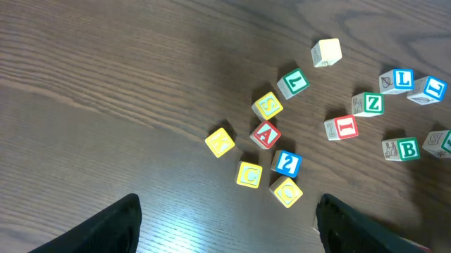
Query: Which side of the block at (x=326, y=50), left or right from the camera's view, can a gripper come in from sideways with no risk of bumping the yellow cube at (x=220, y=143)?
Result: Right
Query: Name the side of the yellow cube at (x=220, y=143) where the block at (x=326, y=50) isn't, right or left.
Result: Left
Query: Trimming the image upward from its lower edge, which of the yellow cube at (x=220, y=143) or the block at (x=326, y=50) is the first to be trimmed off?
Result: The yellow cube
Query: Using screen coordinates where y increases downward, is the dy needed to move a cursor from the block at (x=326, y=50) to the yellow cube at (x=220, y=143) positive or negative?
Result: Positive
